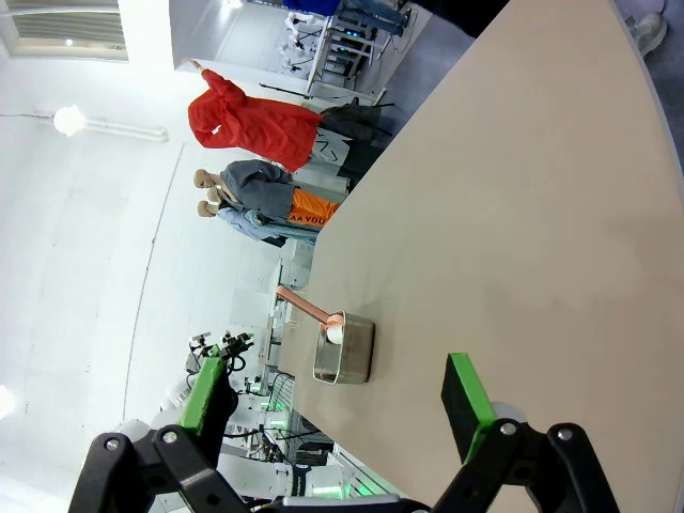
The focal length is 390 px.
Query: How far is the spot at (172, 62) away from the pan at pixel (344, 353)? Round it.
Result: 3.95m
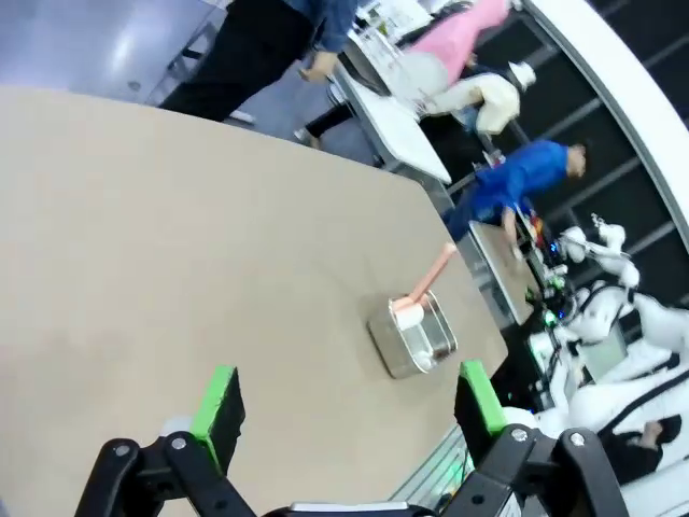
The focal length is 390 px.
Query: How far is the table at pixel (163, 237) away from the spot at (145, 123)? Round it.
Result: 0.18m
